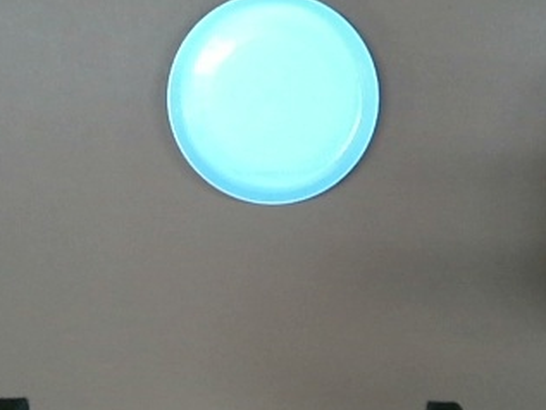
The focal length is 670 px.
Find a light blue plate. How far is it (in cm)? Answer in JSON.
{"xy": [273, 83], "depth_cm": 59.3}
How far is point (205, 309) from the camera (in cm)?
63.4
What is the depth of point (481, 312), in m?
0.62
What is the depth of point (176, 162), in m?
0.61
